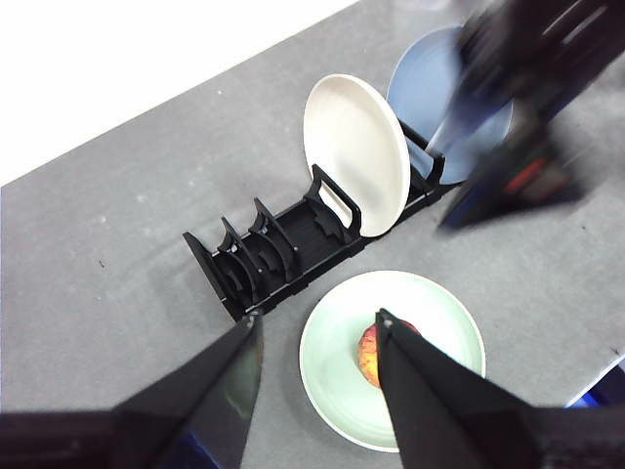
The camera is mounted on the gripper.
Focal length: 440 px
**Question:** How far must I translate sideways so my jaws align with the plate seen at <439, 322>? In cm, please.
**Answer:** 14.1 cm to the right

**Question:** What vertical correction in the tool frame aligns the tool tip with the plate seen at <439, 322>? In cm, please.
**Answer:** 20.6 cm down

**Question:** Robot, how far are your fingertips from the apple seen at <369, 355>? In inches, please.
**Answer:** 13.4 in

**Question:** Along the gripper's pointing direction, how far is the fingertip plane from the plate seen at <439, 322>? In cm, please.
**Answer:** 33.6 cm

